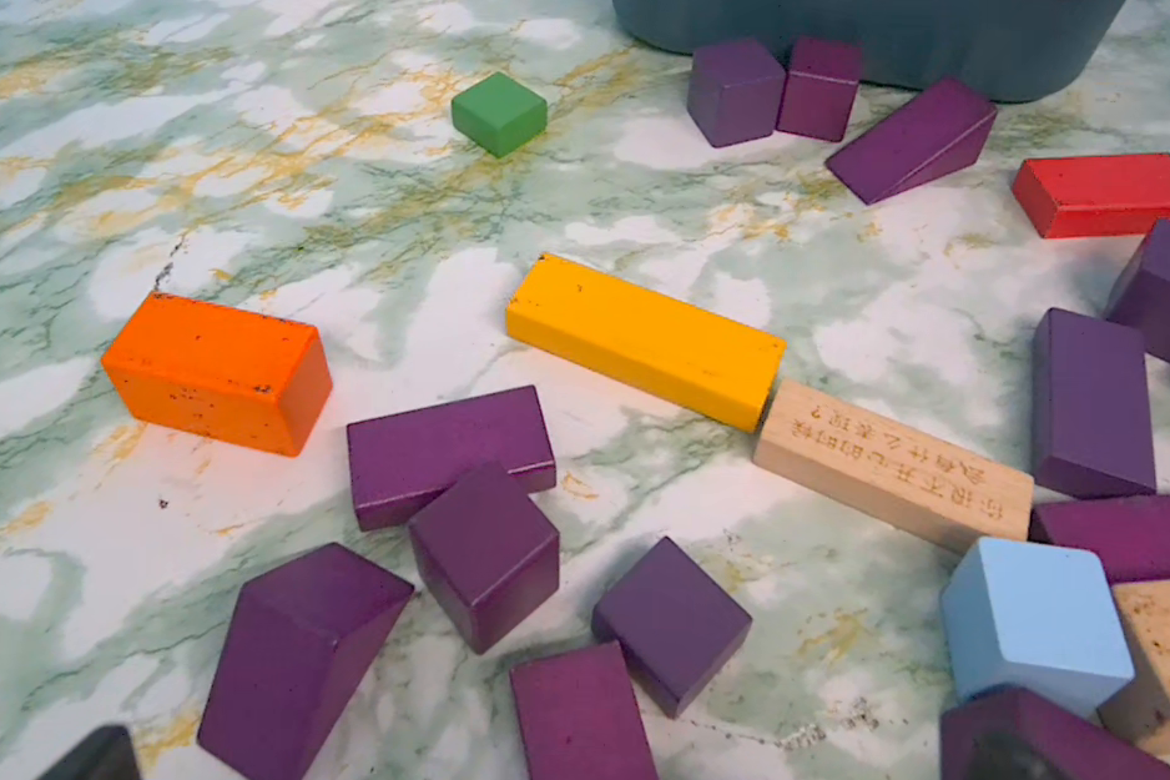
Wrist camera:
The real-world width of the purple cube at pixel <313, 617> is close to 1.4 inches.
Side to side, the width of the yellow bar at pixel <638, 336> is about 1.3 inches.
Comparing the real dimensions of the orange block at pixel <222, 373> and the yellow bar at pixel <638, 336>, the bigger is the yellow bar.
